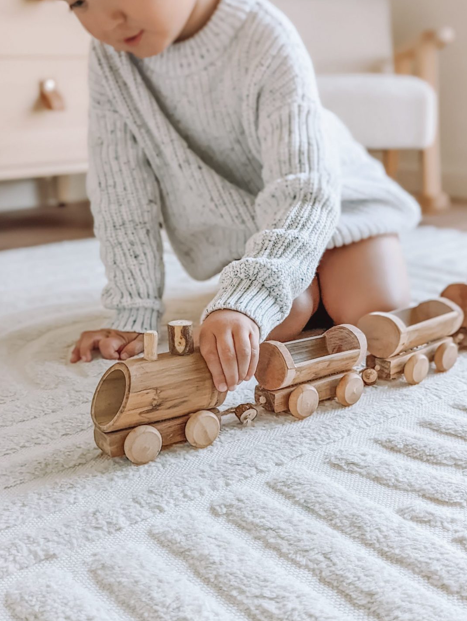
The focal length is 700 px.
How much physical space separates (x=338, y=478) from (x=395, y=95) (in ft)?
4.11

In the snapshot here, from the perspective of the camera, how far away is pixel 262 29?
2.40ft

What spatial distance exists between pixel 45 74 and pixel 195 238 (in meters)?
0.71

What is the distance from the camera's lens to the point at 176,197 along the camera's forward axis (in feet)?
2.77

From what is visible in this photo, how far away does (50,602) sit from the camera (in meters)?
0.36

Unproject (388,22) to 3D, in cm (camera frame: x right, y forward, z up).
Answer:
(42, 190, 78)

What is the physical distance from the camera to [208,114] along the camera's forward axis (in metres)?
0.78

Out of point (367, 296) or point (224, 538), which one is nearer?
point (224, 538)

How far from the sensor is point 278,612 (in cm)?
35

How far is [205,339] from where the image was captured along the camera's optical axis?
527mm

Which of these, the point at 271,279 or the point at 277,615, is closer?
the point at 277,615

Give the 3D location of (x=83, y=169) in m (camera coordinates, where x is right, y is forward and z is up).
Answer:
(-0.31, 1.47, 0.29)

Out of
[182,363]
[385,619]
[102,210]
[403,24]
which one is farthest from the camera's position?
[403,24]

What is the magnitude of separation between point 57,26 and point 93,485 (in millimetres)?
1162

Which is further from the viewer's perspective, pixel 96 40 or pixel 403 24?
pixel 403 24

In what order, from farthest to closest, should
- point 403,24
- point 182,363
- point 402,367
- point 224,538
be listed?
point 403,24 → point 402,367 → point 182,363 → point 224,538

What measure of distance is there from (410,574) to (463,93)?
1793 mm

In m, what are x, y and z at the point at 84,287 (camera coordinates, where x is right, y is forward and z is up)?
(-0.22, 1.03, 0.03)

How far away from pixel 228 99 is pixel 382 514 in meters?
0.49

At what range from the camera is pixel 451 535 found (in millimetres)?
414

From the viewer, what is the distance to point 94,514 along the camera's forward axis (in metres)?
0.44

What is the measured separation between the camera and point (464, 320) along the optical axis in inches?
28.3

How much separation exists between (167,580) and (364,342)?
291 millimetres
